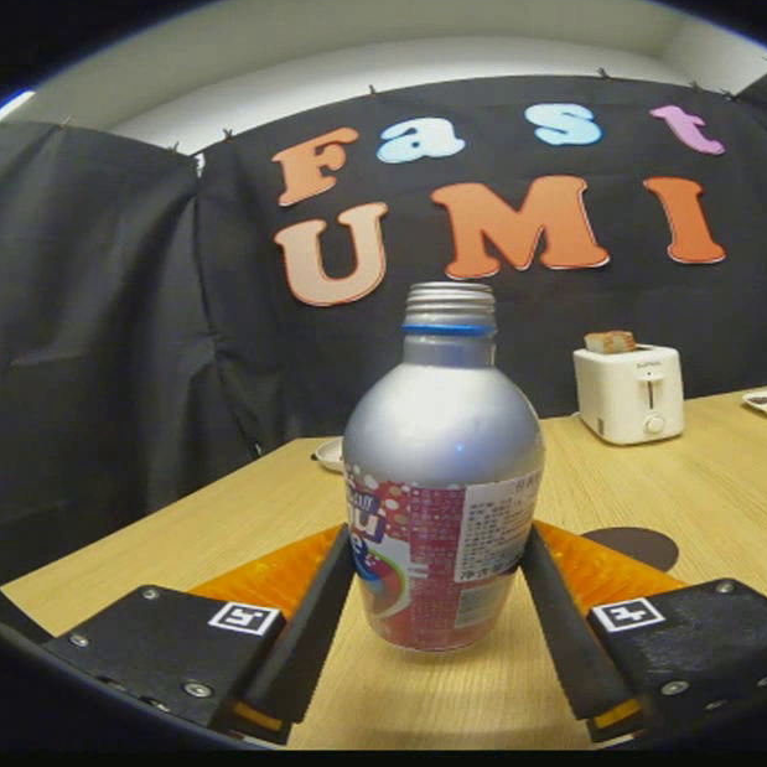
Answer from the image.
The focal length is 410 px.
> Gust hitting the white toaster on its outward-facing side: would it move left or right in the photo?
Left
> Someone behind the camera is looking at the silver aluminium bottle at <445, 454>. Which way should they turn their head to see the white toaster, right or left?
Right
> Would the silver aluminium bottle at <445, 454> lead if the white toaster and the silver aluminium bottle at <445, 454> got reeled in toward the camera together?
Yes
